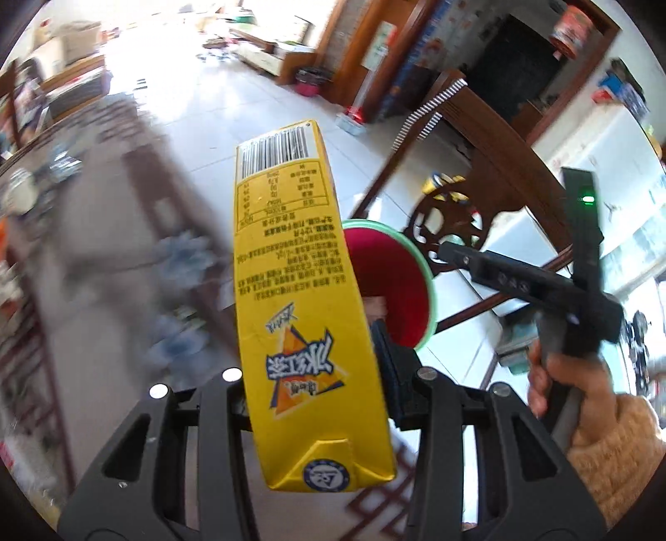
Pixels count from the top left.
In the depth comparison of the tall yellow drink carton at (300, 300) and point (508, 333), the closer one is the tall yellow drink carton at (300, 300).
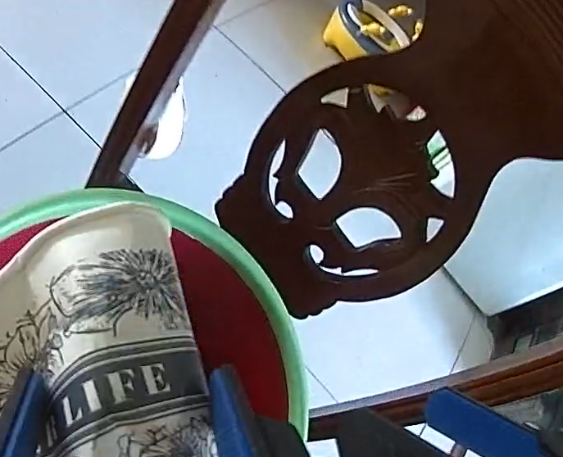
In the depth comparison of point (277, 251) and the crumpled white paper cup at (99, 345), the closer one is the crumpled white paper cup at (99, 345).
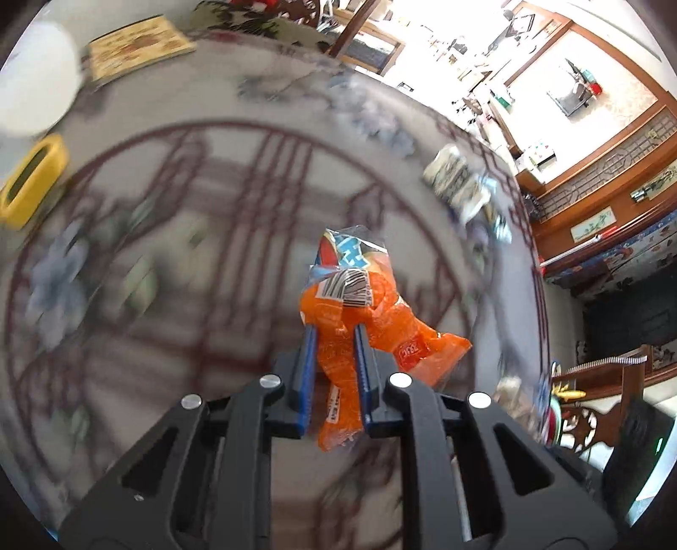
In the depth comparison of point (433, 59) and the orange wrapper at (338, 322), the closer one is the orange wrapper at (338, 322).
